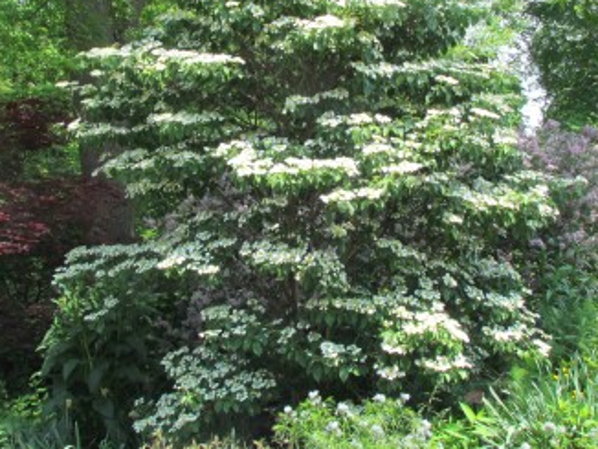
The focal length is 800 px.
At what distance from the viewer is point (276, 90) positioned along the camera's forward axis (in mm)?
5132

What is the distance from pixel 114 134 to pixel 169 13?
0.88 m

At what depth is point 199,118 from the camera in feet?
15.5

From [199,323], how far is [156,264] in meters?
0.97

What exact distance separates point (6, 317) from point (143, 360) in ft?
6.10

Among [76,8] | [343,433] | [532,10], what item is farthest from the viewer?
[532,10]

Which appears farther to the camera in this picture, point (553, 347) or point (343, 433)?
point (553, 347)

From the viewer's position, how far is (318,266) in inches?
171

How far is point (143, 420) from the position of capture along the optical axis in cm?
461

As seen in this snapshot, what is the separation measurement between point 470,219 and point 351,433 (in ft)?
5.06

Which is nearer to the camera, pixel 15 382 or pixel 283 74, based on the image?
pixel 283 74

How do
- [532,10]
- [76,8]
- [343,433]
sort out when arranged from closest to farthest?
1. [343,433]
2. [76,8]
3. [532,10]

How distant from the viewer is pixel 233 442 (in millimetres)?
4190

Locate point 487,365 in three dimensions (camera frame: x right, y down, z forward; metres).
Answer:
(1.21, 0.91, 5.21)

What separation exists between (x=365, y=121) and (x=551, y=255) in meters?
2.98

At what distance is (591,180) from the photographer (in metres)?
6.93

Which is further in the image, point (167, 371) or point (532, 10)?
point (532, 10)

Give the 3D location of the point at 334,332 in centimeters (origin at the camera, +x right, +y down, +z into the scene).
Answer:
(21, 63, 476)

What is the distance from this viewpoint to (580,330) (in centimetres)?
536

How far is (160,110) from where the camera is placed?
5073mm

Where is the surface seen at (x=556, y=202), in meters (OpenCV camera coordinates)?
(2.07, -0.18, 6.41)

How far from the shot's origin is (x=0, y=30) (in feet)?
21.5

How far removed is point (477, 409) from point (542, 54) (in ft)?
70.7
